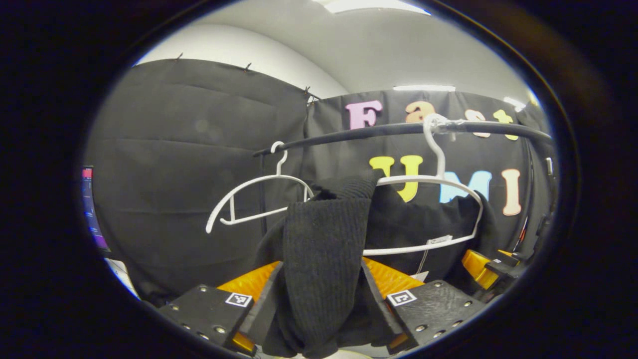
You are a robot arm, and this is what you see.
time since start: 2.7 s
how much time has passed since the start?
2.7 s

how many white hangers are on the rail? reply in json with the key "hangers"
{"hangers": 2}

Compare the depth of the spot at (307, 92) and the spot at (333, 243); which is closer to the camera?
the spot at (333, 243)

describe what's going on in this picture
a fisheye view looks past a gripper with black and orange parts holding a dark ribbed piece of clothing. white hangers hang from a dark rail behind it, and colourful letters are stuck on a black curtain in the background.

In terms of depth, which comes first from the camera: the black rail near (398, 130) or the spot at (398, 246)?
the spot at (398, 246)

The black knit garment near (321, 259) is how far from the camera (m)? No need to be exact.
0.08 m

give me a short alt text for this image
a gripper holds a dark ribbed garment near white hangers on a rail.

